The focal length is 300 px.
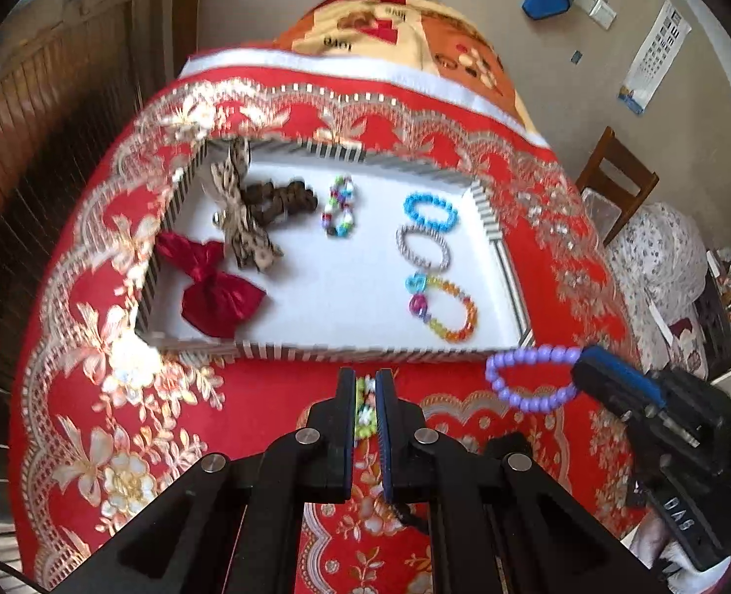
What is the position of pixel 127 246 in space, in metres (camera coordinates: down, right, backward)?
(-0.051, -0.230, -0.226)

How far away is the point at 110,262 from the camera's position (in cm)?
21.4

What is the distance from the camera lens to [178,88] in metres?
0.32

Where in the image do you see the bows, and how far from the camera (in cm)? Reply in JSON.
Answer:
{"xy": [219, 289], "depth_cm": 21.5}

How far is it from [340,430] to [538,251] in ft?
1.33

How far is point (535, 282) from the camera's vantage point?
34.8 cm

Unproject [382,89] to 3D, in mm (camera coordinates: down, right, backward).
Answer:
(-323, 26, -392)

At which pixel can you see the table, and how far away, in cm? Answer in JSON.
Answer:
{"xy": [120, 427], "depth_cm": 16.0}

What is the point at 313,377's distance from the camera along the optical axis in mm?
224

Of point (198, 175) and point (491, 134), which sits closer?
point (198, 175)

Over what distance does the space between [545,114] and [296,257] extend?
0.95m

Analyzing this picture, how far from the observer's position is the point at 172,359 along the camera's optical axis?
0.649 ft

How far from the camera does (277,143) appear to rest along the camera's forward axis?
0.958ft

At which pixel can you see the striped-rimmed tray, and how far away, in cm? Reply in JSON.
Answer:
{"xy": [287, 350], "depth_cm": 19.4}

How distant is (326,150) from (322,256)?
13.0cm

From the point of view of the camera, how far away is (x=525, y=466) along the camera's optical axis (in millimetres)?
60

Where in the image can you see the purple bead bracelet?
[531,378]

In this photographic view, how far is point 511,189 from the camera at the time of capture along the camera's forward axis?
437 millimetres

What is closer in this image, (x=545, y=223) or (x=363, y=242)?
(x=363, y=242)

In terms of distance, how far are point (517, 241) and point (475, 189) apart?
0.307 ft

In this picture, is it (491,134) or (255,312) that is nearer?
(255,312)
